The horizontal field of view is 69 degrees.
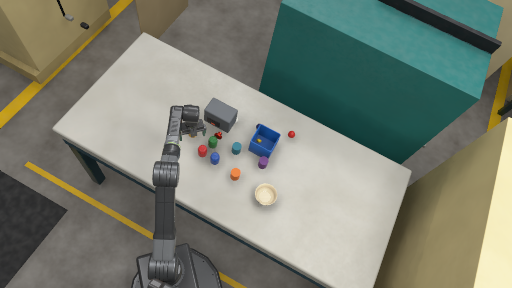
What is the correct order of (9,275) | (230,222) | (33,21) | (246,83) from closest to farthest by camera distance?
(230,222), (9,275), (33,21), (246,83)

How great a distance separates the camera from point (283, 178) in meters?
2.091

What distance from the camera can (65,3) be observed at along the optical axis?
284.2 cm

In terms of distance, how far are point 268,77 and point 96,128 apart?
3.617 ft

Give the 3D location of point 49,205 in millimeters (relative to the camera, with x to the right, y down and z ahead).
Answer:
(-1441, 429, 2610)

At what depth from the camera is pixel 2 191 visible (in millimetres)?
2608

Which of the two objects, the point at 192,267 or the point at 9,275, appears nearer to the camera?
the point at 192,267

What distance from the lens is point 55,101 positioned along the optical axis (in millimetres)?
2987

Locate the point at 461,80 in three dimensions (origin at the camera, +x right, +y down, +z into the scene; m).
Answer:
(1.024, -0.316, 1.862)

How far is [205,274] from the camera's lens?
2.321 meters

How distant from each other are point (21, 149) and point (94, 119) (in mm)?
1095

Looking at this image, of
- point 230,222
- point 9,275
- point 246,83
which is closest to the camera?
point 230,222

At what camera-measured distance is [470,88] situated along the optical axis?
1847 mm

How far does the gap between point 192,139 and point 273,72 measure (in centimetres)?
70.2

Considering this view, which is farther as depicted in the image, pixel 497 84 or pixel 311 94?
pixel 497 84

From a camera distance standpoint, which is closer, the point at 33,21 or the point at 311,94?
the point at 311,94

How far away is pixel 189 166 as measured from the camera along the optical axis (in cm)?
204.4

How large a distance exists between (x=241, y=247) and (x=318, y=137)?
1014 millimetres

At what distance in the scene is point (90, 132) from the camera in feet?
6.733

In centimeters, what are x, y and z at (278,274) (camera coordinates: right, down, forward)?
(15.8, 91.8, 263.0)

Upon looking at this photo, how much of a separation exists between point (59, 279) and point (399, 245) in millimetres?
2166

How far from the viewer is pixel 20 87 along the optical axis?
9.840ft

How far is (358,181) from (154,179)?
1212 millimetres
